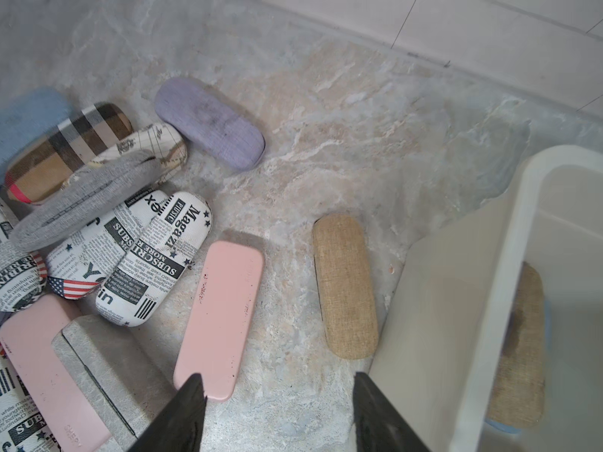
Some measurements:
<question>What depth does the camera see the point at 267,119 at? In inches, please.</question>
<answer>~15.1 in</answer>
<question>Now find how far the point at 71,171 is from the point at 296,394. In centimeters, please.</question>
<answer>~38.6 cm</answer>
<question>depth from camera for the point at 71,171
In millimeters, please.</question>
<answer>~298 mm</answer>
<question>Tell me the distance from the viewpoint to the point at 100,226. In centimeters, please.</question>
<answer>~27.4 cm</answer>
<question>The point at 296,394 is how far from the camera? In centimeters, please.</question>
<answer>~29.9 cm</answer>
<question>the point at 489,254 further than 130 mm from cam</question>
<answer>yes</answer>
